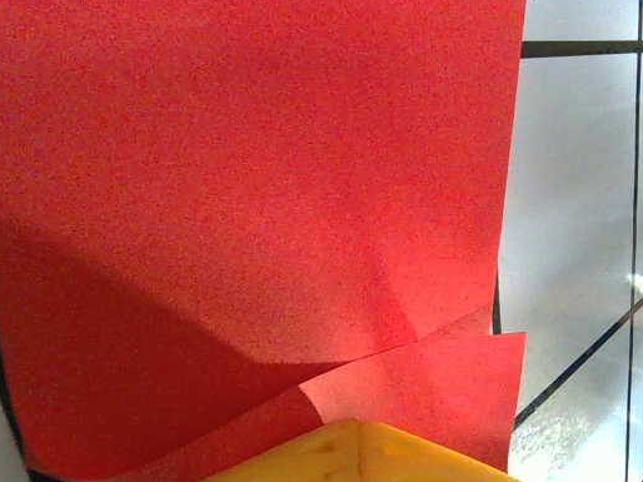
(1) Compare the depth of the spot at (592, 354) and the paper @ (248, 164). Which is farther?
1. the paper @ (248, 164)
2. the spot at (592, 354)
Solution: 2.
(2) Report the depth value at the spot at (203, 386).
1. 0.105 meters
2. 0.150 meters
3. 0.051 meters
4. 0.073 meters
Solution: 4.
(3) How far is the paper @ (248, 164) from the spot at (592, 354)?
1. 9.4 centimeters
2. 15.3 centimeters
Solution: 2.
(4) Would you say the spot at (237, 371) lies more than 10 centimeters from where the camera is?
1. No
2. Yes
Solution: 1.
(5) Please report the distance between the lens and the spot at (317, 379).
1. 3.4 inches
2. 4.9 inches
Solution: 1.
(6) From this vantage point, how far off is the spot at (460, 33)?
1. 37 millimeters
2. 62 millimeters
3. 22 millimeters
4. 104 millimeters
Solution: 4.
